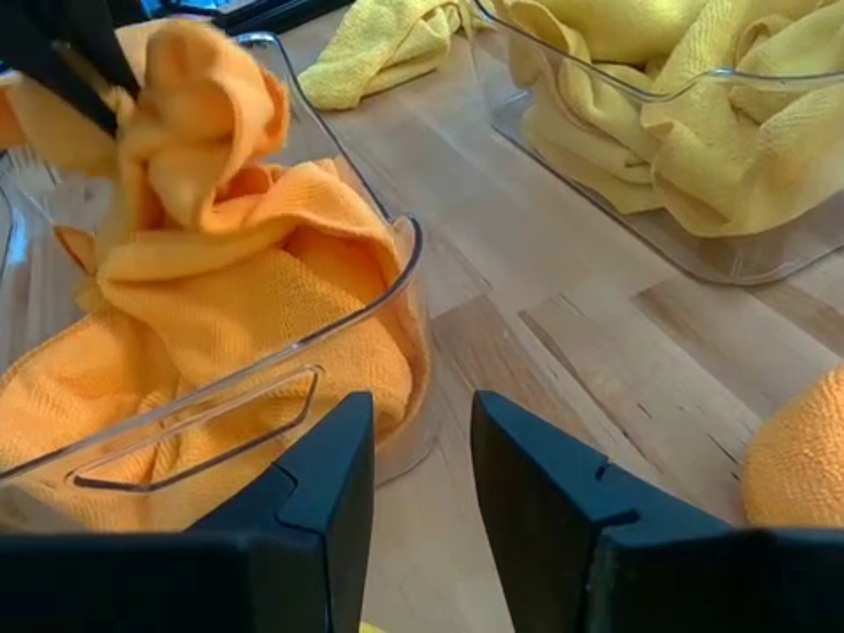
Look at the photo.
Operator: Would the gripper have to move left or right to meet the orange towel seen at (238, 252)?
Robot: left
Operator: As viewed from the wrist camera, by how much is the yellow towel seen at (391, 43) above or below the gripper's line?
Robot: up by 103 millimeters
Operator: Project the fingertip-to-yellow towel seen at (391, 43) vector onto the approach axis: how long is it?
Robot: 412 millimeters
